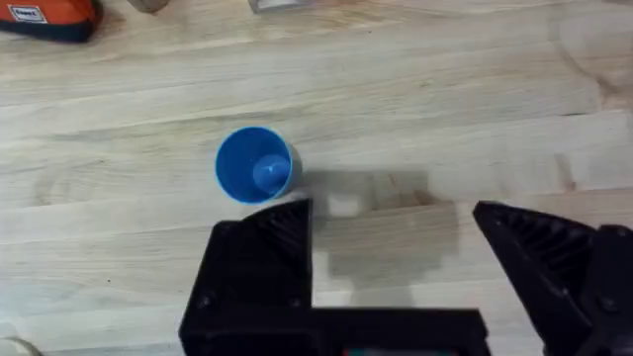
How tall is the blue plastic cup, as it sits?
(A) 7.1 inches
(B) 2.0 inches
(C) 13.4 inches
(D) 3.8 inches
D
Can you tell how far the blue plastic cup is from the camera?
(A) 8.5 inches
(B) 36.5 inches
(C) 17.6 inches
C
